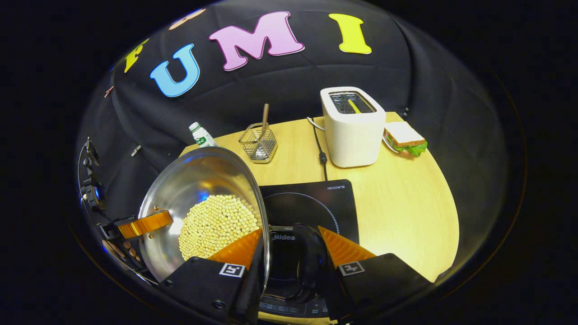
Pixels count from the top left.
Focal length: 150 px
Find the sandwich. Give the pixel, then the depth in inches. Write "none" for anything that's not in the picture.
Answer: (404, 140), 11.6 in
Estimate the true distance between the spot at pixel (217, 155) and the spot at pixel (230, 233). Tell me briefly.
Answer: Roughly 4.4 in.
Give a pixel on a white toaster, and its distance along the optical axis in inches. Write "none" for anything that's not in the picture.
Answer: (352, 126), 9.9 in
